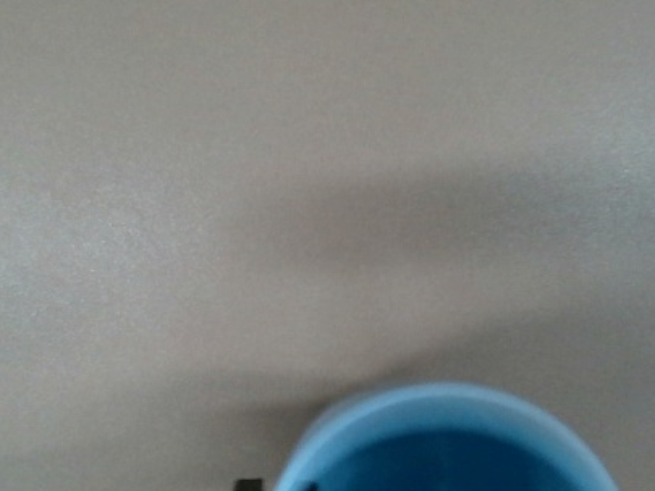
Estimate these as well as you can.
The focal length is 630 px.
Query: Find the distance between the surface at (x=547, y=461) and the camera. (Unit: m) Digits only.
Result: 0.169
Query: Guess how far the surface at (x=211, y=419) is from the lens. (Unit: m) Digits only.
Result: 0.211
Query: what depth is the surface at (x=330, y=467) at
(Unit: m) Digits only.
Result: 0.198
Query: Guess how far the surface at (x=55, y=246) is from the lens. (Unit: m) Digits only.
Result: 0.208
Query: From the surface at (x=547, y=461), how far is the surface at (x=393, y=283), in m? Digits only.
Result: 0.075
